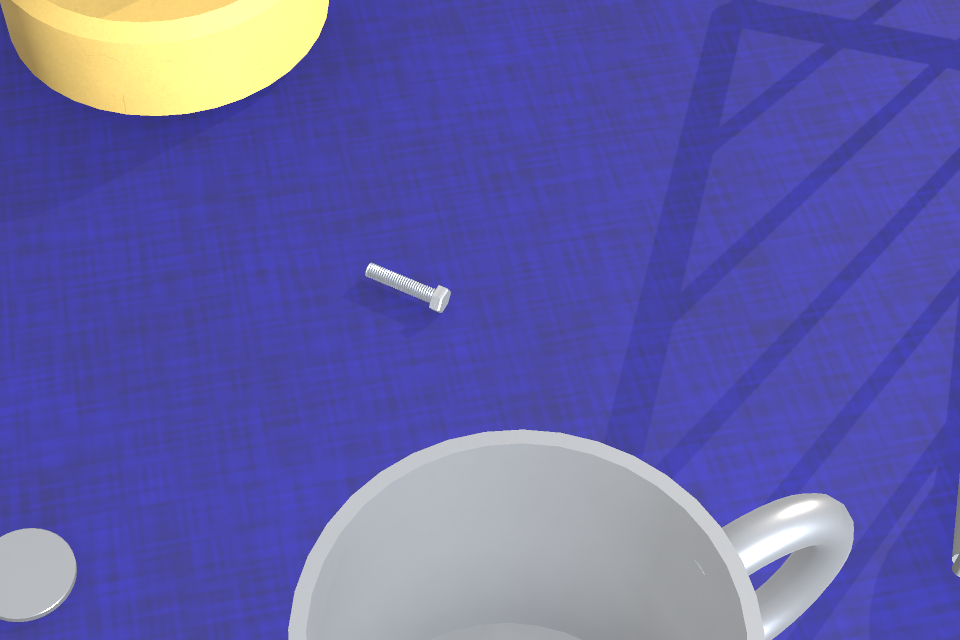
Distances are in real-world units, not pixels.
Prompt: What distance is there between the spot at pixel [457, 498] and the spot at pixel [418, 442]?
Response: 8.1 centimetres

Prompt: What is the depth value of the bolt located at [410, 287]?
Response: 40.4 centimetres

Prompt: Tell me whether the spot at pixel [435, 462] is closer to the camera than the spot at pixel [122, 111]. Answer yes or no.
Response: yes

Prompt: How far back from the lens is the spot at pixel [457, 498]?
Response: 30.2 centimetres

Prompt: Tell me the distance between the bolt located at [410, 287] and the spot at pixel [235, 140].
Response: 7.3 centimetres

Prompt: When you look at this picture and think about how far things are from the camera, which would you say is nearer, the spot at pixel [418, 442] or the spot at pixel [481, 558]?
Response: the spot at pixel [481, 558]

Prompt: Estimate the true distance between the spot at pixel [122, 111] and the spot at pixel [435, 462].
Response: 19.3 centimetres

